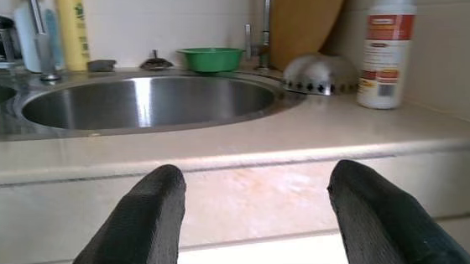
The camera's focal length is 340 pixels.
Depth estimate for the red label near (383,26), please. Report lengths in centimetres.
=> 37.9 cm
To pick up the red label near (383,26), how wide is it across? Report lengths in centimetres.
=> 2.6 cm
